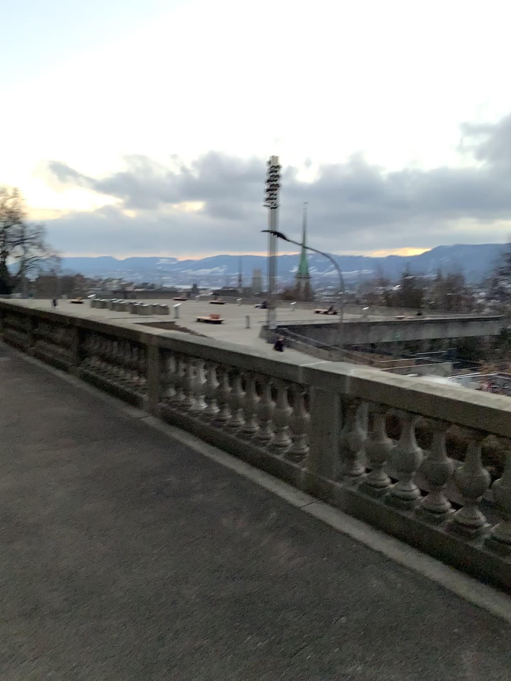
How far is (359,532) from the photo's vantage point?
3990mm

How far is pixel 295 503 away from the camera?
4492 mm

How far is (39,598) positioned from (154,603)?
0.60 m

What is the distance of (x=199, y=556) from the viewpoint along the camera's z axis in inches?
140

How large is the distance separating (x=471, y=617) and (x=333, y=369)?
1.86m

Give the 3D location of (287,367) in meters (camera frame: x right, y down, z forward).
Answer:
(0.28, 0.29, 4.77)

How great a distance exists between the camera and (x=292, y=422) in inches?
191

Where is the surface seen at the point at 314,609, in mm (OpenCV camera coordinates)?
(320, 1482, 3041)

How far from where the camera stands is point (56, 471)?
489 cm

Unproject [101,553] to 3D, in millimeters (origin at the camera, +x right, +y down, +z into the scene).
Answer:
(-953, 1371, 3527)

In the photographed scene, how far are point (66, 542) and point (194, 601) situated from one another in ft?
3.50

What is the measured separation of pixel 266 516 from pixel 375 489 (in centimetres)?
83

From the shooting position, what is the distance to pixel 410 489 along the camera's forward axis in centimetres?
378

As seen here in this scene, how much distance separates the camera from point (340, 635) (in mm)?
2818

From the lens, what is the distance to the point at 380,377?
4.00 metres

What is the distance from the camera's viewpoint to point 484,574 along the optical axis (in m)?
3.33
